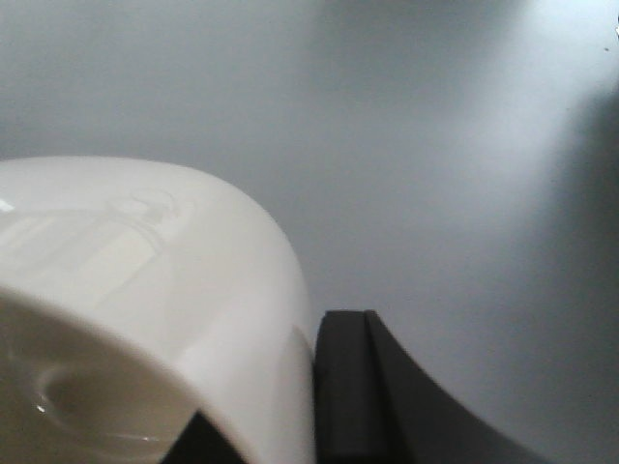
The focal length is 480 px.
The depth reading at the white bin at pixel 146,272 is 0.10 m.
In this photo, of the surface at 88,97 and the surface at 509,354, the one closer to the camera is the surface at 509,354.
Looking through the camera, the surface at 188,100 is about 1.60 m away.
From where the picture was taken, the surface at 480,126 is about 1.43 m away.
